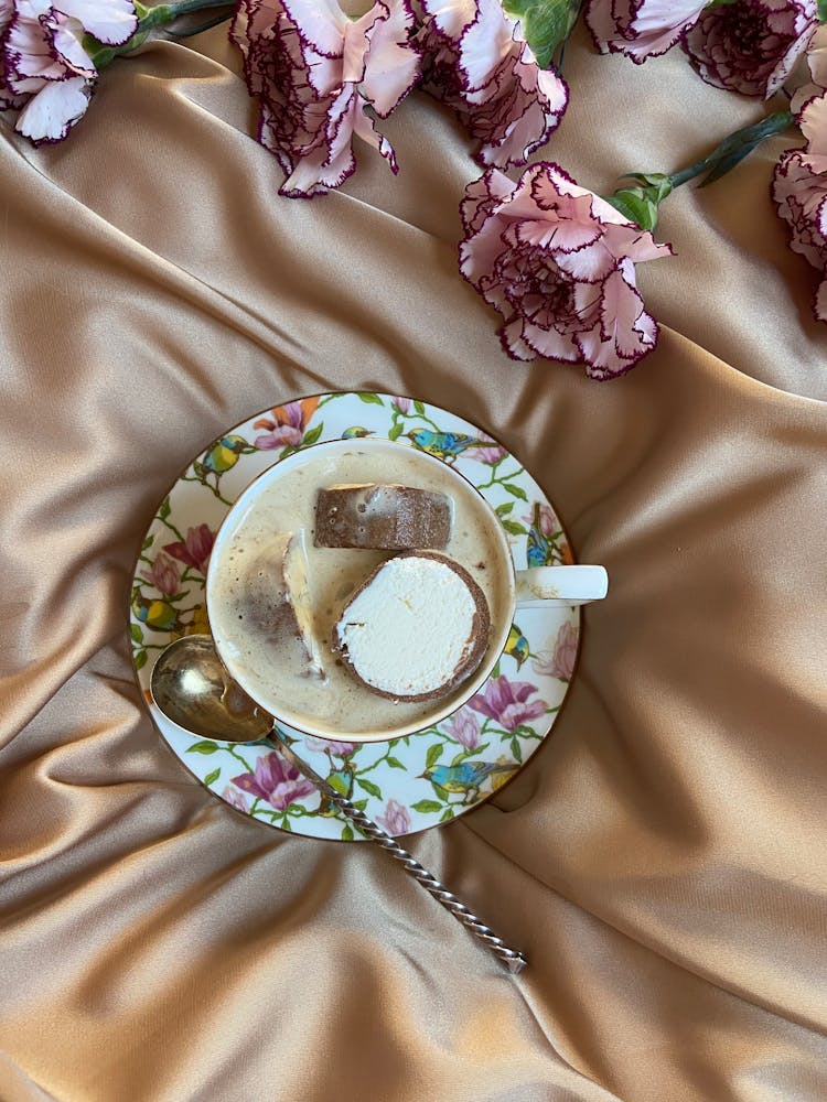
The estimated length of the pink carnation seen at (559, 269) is 2.9 in.
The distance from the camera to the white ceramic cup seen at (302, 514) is 17.9 in.
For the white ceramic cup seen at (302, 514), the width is 3.7 in.
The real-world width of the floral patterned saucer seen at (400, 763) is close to 5.8 in.
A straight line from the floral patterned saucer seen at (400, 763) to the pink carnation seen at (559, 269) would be 6.5 in long.
